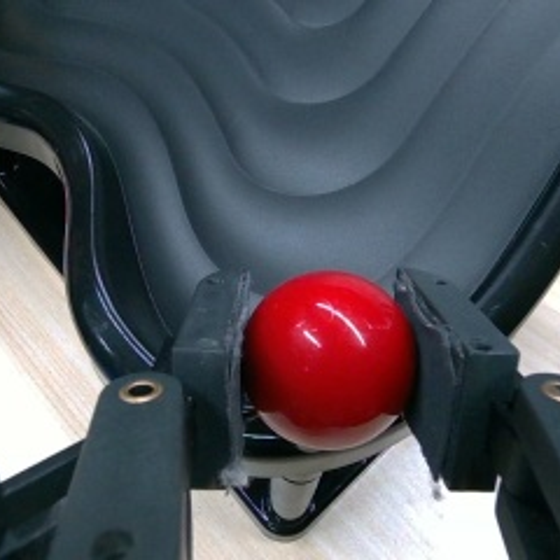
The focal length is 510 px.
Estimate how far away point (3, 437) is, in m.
0.219
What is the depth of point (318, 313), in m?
0.085
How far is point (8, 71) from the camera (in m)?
0.209
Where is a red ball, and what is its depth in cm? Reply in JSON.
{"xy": [327, 337], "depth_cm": 8.3}
